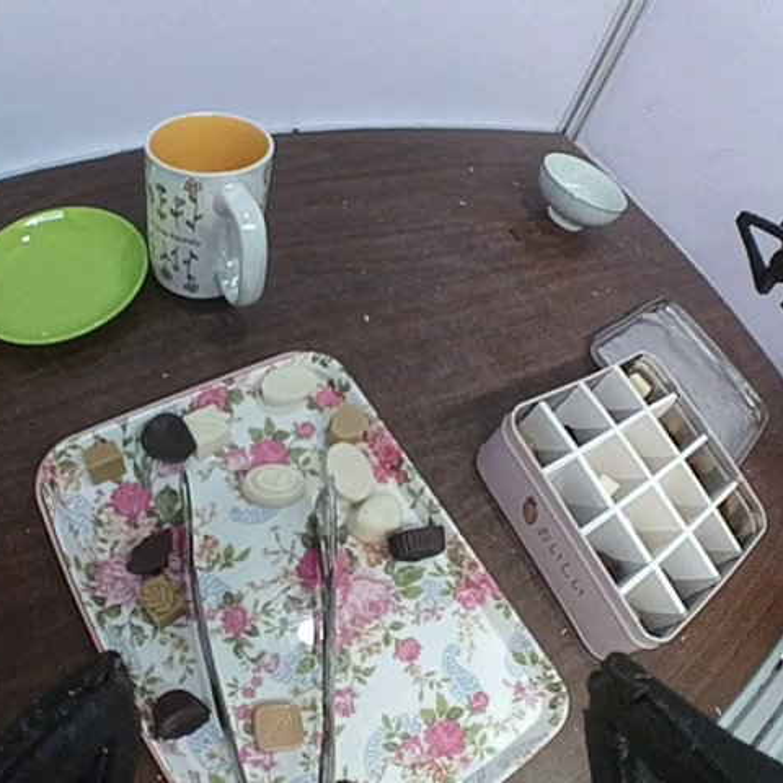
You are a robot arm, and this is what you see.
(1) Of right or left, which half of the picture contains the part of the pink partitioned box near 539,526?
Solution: right
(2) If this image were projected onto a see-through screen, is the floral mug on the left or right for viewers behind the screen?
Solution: right
